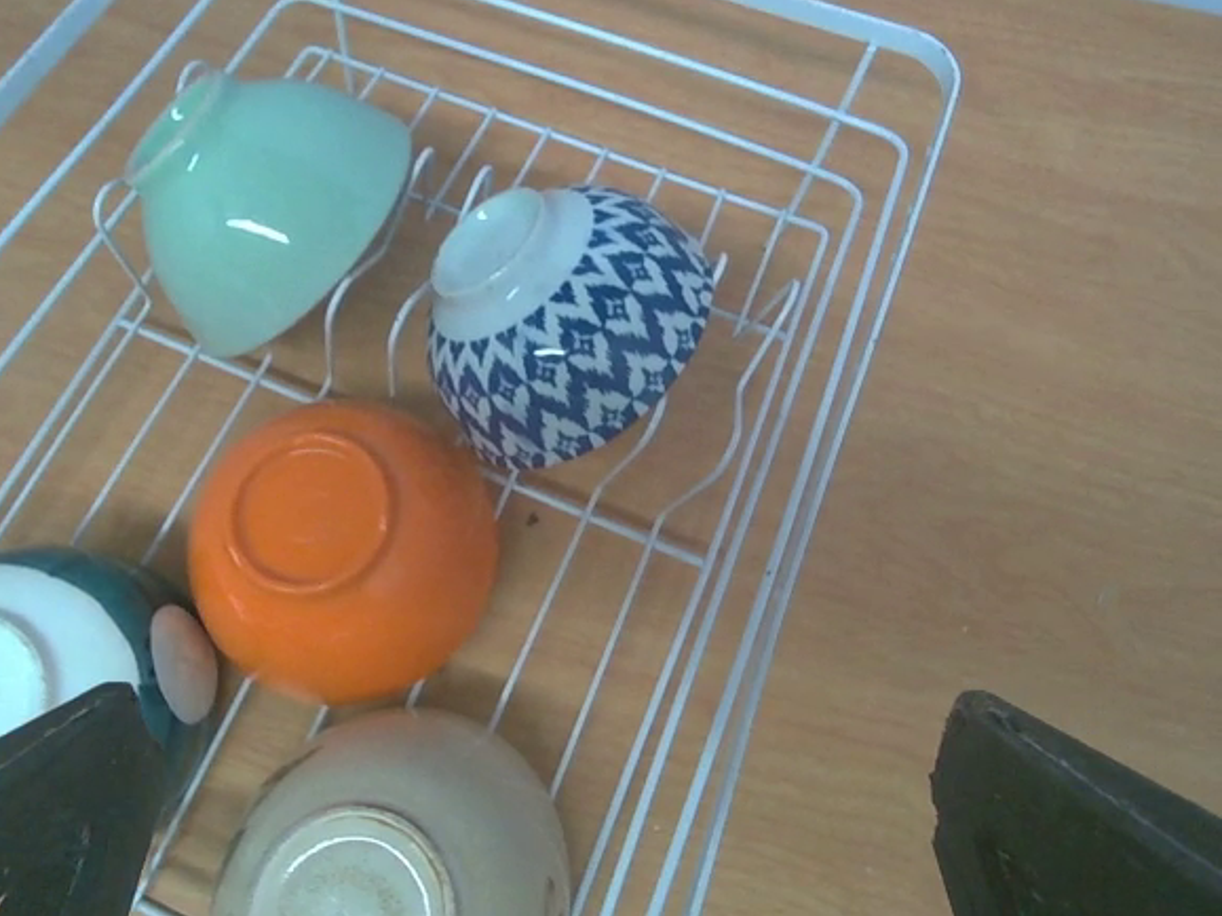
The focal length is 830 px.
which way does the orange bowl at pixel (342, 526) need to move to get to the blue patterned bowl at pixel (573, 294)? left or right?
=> Right
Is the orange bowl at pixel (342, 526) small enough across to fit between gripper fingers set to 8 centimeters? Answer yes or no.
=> No
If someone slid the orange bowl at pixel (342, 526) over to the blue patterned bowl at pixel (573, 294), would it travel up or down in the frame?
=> Up
